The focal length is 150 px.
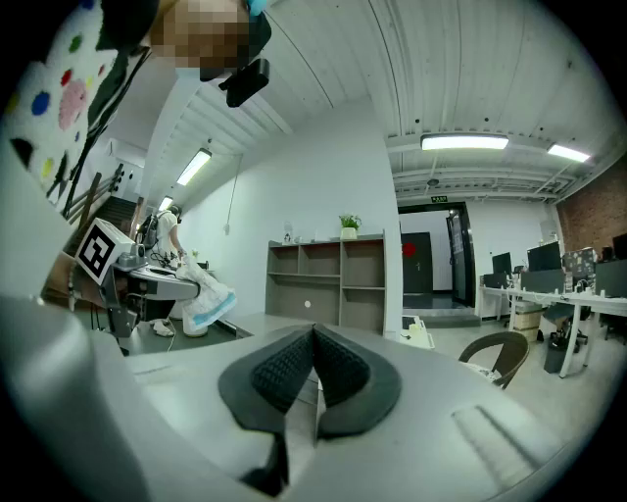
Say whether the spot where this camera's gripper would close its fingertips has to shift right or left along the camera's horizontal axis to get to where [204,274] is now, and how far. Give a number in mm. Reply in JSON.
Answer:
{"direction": "left", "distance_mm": 159}

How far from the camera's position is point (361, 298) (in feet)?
2.906

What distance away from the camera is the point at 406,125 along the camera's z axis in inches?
56.29

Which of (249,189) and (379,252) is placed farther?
(249,189)

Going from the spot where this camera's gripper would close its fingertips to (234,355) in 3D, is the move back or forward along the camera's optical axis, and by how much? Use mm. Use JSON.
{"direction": "back", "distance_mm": 49}

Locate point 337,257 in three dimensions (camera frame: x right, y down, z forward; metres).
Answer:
(0.167, 0.062, 1.013)

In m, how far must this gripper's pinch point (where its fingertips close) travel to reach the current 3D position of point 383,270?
0.867

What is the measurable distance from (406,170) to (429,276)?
3067 millimetres

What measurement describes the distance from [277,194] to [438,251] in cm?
433.1

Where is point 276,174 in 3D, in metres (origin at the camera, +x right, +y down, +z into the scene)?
(-0.395, -0.806, 1.478)

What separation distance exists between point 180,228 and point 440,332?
239.13 inches

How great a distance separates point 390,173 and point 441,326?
318.7 centimetres

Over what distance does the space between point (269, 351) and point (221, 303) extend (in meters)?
0.187

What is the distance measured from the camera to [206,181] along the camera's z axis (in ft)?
8.452

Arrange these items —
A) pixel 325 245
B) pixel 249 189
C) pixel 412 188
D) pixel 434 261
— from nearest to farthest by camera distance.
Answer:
pixel 325 245 < pixel 249 189 < pixel 412 188 < pixel 434 261

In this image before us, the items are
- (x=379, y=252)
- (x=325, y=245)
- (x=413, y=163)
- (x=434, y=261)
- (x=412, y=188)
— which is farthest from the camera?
(x=434, y=261)

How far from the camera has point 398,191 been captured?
294.6 centimetres

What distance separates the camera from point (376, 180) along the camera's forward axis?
0.962 m

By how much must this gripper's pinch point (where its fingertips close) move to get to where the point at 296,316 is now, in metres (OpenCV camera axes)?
(-0.125, 0.475, 0.982)

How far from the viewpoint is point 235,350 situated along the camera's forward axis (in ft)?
0.205

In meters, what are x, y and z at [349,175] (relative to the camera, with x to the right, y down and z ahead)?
(0.281, -0.576, 1.072)

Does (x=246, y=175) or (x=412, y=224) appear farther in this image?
(x=412, y=224)

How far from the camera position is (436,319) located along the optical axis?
2.481 metres

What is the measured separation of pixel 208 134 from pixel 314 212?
2018 millimetres

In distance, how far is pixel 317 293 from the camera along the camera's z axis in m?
1.038

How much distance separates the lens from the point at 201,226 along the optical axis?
2229 mm

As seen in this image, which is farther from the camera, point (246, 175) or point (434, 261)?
point (434, 261)
